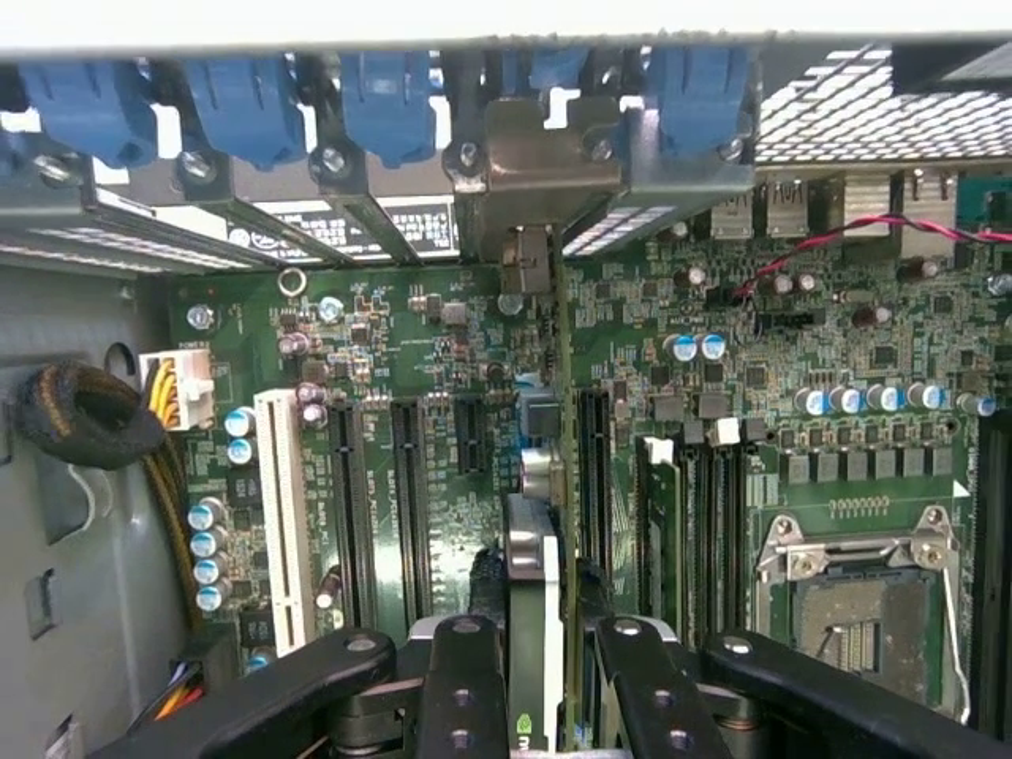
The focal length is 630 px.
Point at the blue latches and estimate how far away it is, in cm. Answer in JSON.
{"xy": [388, 105], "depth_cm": 8.1}
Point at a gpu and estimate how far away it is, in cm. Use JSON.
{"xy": [535, 568], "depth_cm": 13.2}
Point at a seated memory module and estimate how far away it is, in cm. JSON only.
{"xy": [661, 524], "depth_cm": 19.7}
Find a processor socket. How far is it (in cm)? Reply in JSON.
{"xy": [854, 600], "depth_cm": 22.1}
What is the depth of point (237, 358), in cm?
20.2
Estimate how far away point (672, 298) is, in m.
0.208
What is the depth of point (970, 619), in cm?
22.7
